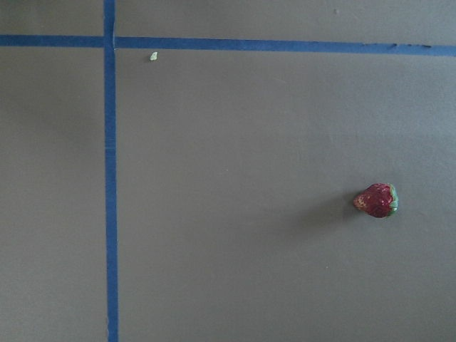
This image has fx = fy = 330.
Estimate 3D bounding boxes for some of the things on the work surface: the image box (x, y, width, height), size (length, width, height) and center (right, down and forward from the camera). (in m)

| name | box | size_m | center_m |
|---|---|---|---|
| red strawberry | [353, 183, 45, 35] | [0.032, 0.027, 0.031] | [0.135, 0.025, 0.306] |

